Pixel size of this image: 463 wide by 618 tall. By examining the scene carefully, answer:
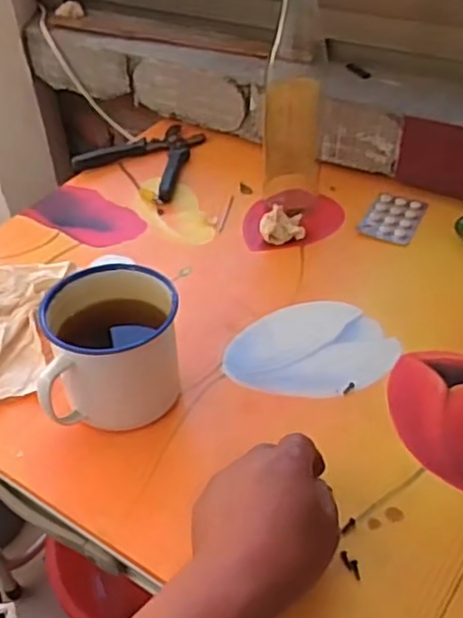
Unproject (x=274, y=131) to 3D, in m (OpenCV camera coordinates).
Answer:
(0.043, -0.183, 0.733)

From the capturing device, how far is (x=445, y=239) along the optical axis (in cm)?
71.4

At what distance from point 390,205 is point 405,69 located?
0.161 metres

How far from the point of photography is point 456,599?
0.425 m

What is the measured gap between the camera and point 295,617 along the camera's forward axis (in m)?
0.403

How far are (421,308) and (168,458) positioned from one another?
29.0 centimetres

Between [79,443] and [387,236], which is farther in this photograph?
[387,236]

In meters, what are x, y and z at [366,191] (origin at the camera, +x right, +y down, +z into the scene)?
(0.153, -0.132, 0.805)

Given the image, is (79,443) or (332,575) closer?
(332,575)

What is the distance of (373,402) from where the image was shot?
0.562 m

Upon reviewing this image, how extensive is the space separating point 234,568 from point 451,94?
23.76 inches

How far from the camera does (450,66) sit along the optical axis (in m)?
0.784

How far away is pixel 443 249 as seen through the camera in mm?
702

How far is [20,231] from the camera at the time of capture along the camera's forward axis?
775mm

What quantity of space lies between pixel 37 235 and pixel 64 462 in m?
0.336

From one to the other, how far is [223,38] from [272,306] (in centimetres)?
46.5

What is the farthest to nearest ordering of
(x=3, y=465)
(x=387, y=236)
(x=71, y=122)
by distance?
(x=71, y=122)
(x=387, y=236)
(x=3, y=465)

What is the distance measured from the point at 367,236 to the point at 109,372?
0.353 m

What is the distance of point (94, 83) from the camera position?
991 mm

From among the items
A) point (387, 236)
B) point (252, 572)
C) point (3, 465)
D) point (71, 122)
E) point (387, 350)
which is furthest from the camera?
point (71, 122)

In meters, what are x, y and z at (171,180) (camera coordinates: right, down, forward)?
(-0.073, -0.151, 0.822)

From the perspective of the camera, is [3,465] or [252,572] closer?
[252,572]

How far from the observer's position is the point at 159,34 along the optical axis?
3.322 ft
